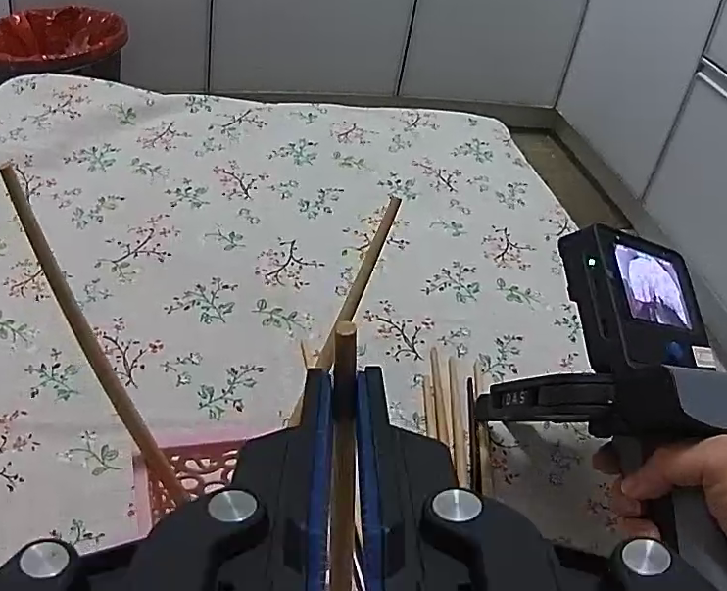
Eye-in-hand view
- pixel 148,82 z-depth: 109.1cm
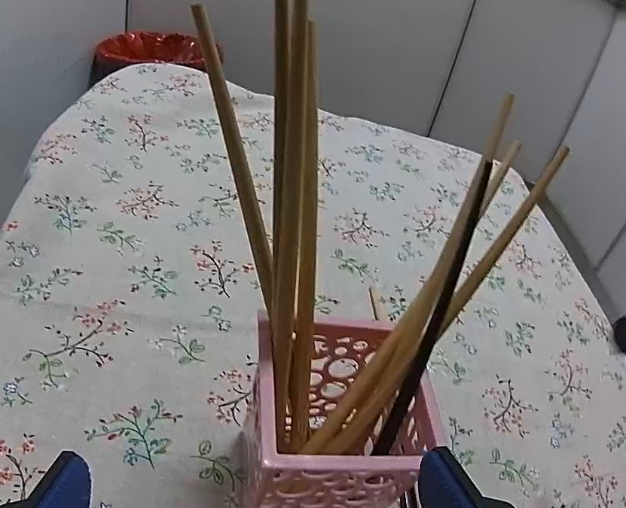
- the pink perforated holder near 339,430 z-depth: 21.0cm
